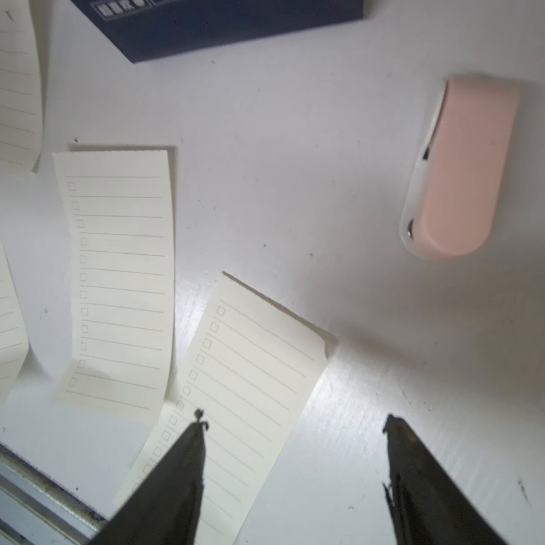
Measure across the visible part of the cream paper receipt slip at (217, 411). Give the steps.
Physical size ≈ 7.1 cm
Endpoints: (170, 389), (284, 443)
Size in pixels = √((284 − 170)² + (443 − 389)²) = 126 px
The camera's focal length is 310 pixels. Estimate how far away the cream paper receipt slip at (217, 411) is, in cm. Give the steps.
Distance from the camera = focal length × physical size / size in pixels = 310 × 7.1 / 126 = 17.5 cm
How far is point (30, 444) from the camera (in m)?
0.206
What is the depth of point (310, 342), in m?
0.159
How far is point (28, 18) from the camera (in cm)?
18.3
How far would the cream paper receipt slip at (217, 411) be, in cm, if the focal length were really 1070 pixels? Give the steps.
Distance from the camera = focal length × physical size / size in pixels = 1070 × 7.1 / 126 = 60.3 cm
